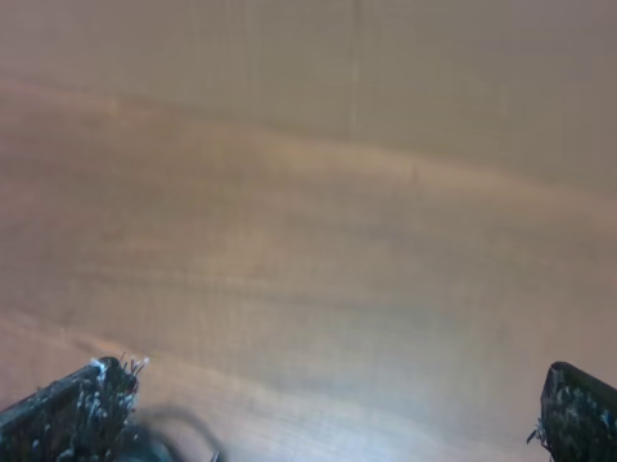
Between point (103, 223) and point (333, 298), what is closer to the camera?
point (333, 298)

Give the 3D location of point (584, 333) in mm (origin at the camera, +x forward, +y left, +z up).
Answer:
(392, -274, -102)

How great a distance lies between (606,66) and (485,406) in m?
0.399

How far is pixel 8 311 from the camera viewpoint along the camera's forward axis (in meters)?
0.441

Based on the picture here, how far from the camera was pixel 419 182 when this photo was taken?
527 millimetres

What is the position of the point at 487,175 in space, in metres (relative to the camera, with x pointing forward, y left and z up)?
(0.532, -0.237, 0.074)

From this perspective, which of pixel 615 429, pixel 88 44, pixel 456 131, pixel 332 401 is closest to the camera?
pixel 615 429

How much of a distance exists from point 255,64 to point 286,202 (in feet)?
0.703

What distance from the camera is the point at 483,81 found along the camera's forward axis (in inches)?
19.80

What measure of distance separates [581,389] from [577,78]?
51.4 cm

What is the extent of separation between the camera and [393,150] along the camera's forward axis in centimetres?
56.8

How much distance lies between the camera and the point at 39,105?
658mm

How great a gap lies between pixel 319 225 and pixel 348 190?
67 mm

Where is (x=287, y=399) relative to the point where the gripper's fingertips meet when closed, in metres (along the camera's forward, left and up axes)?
(0.277, 0.026, -0.115)

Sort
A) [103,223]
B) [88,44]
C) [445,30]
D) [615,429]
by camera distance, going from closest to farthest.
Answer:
[615,429] → [445,30] → [103,223] → [88,44]

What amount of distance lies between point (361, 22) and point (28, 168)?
467 millimetres

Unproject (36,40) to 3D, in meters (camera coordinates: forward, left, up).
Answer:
(0.674, 0.419, 0.296)

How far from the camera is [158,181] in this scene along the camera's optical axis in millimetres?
547

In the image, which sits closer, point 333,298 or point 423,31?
point 333,298

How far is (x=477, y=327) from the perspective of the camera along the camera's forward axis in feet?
1.319

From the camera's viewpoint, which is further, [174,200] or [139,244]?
[174,200]

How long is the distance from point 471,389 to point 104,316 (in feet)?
1.181

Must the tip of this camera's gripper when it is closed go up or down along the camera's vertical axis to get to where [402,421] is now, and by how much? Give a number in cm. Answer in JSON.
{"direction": "down", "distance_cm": 13.0}

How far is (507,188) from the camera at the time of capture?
0.516 m

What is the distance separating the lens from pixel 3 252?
0.487m

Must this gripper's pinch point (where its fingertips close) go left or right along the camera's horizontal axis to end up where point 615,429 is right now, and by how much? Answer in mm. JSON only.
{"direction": "right", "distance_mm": 46}

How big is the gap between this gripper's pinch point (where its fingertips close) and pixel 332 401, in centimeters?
29.8
